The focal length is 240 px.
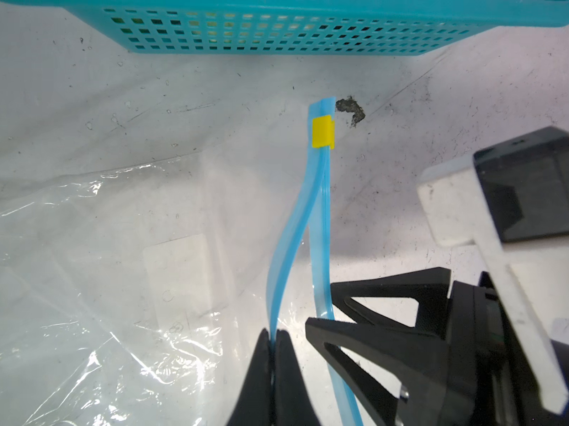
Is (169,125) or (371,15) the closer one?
(371,15)

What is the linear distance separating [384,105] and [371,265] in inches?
5.93

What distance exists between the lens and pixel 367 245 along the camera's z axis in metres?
0.24

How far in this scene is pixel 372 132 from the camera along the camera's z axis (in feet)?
0.79

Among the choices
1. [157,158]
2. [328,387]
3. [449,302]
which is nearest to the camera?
[449,302]

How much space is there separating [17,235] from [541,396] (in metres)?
0.31

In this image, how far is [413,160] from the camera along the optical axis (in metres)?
0.25

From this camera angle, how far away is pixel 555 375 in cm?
9.1

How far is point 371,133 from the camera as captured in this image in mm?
241

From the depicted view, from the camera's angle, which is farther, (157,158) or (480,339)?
(157,158)

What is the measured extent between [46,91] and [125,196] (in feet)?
0.30

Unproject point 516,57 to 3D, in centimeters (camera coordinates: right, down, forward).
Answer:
(26.1, -16.5, 28.0)

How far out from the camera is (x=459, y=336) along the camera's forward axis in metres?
0.11

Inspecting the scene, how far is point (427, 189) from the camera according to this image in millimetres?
98

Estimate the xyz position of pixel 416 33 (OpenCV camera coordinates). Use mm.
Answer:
(100, -127, 184)

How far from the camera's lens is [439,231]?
10.0 cm

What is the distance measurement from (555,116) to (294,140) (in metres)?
0.33
